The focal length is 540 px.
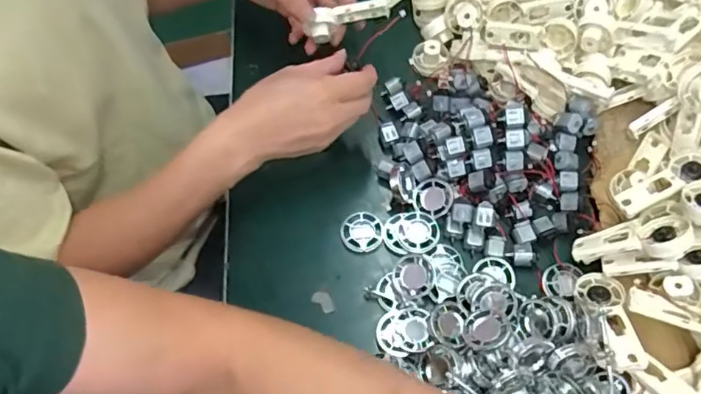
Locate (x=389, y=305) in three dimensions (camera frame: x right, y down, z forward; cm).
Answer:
(3.6, 9.8, 48.2)

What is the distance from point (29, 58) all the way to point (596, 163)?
50.5 centimetres

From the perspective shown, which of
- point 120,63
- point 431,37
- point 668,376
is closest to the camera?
point 668,376

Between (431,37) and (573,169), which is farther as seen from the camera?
(431,37)

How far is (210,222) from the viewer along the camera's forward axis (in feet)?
2.27

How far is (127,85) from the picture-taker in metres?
0.51

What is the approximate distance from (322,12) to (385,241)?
250mm

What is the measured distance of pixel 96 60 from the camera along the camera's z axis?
460 millimetres

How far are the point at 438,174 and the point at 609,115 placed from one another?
0.20 m

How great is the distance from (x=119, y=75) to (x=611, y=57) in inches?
19.04

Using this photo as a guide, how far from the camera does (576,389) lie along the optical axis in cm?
41.0

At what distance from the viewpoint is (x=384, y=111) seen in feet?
1.93

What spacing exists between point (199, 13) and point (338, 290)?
396 mm

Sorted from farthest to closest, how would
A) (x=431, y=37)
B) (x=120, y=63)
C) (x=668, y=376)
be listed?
(x=431, y=37) > (x=120, y=63) > (x=668, y=376)

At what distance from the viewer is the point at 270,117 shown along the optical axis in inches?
17.90

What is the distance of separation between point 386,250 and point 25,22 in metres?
0.34

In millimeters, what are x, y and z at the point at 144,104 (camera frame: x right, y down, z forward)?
(-200, -88, 538)

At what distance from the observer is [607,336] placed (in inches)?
16.04

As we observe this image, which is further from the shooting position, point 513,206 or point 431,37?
point 431,37

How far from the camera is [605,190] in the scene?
1.704ft

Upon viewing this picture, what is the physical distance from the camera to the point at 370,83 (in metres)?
0.49

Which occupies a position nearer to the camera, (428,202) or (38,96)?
(38,96)

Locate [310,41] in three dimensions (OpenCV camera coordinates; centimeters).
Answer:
(-4.3, -16.8, 60.2)
